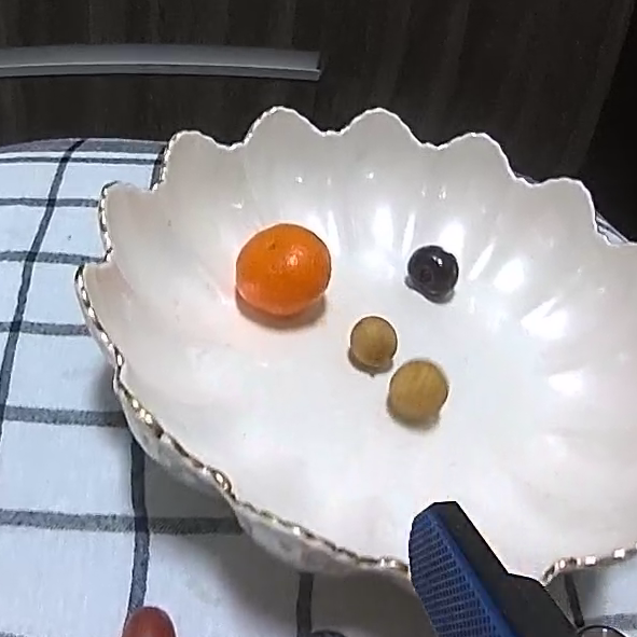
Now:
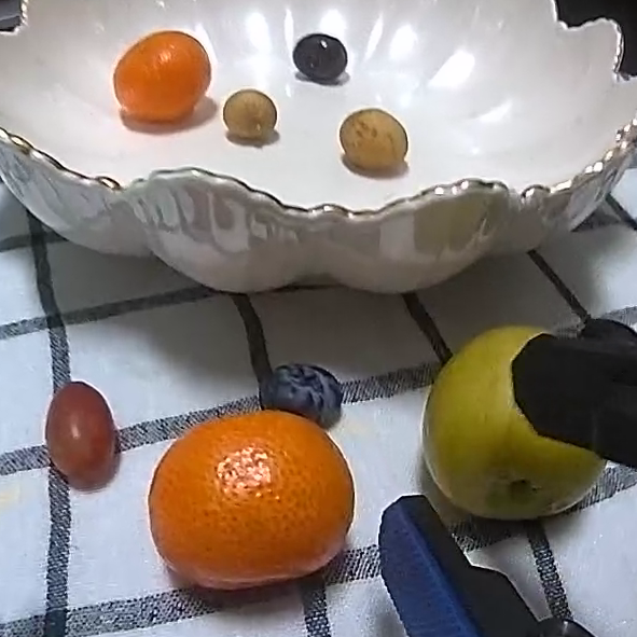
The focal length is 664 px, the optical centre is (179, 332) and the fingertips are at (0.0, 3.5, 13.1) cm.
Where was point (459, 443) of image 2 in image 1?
out of view
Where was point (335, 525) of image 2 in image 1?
out of view
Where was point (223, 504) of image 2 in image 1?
out of view
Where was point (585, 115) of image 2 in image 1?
out of view
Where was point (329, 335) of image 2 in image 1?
[364, 601]
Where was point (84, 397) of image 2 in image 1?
[156, 622]
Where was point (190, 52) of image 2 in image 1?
[315, 259]
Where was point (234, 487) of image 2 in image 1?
out of view
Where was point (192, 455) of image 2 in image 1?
out of view
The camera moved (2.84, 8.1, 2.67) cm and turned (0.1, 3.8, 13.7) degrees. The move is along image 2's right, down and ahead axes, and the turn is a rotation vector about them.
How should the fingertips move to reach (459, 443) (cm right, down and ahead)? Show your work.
In image 1: out of view, so can't triangulate
Depth ≈ 13.4 cm
Right of the camera ≈ 6.1 cm
Down from the camera ≈ 2.4 cm
From the fingertips = (right, down, depth) - fingertips = (6.1, 2.4, 13.4) - (0.0, 3.5, 13.1) = (6.1, -1.1, 0.3) cm
Between the fingers? no
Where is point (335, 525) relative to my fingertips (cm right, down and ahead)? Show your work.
In image 1: out of view, so can't triangulate
Depth ≈ 12.9 cm
Right of the camera ≈ 3.2 cm
Down from the camera ≈ 3.9 cm
From the fingertips = (right, down, depth) - fingertips = (3.2, 3.9, 12.9) - (0.0, 3.5, 13.1) = (3.2, 0.4, -0.2) cm
Between the fingers? maybe
